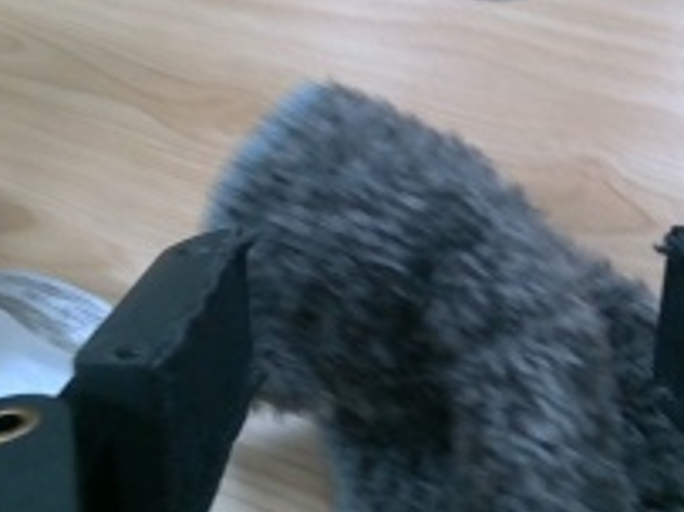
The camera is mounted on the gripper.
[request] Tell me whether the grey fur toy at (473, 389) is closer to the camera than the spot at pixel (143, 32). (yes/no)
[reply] yes
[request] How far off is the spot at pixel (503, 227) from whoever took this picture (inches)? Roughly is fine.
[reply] 4 inches
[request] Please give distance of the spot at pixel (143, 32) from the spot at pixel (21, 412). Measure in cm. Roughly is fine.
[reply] 23 centimeters
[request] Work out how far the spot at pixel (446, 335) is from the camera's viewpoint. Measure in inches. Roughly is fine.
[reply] 4 inches
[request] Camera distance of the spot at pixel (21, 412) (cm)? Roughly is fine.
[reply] 7 centimeters
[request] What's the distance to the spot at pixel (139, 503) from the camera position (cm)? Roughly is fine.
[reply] 7 centimeters
